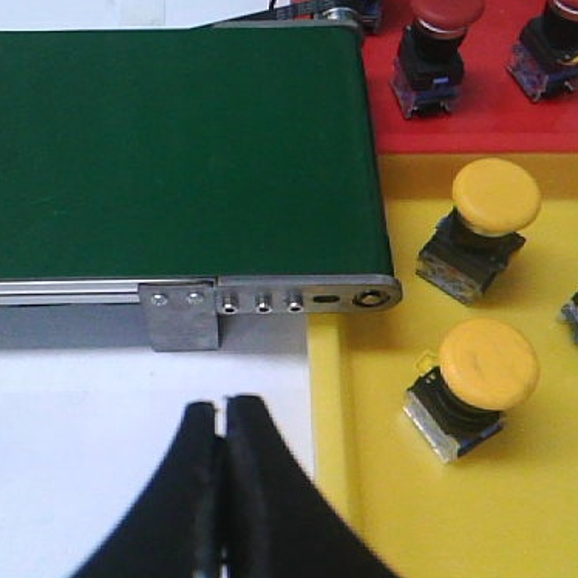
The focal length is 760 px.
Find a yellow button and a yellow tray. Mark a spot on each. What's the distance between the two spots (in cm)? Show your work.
Yellow button: at (490, 365), depth ≈ 29.7 cm
Yellow tray: at (575, 527), depth ≈ 33.7 cm
Difference across the image ≈ 9.2 cm
Depth difference = 33.7 - 29.7 = 4.0 cm
Total distance = sqrt(difference across the image^2 + depth difference^2) = sqrt(9.2^2 + 4.0^2) = 10.0 cm
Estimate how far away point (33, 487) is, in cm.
35.2
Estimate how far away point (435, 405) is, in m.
0.333
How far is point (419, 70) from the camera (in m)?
0.423
